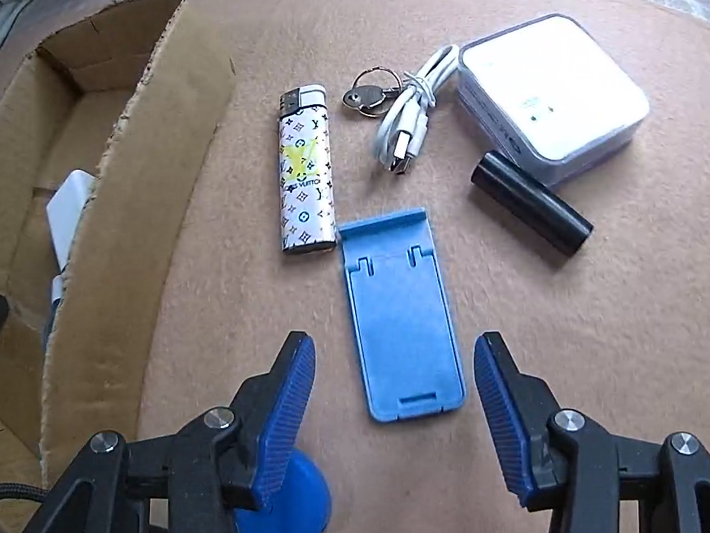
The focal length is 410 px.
Suppose something hits the black cylinder @ (532, 202) on the side next to the patterned lighter. Does the black cylinder @ (532, 202) move right or left in the image?
right

Using a heat-style depth colormap where near is light and far is dark, would the key @ (365, 98) or the blue round disc be the darker patch? Answer the blue round disc or the key @ (365, 98).
the key

Once the photo is flipped left to right, which side of the frame holds the black cylinder @ (532, 202), right or left?
left

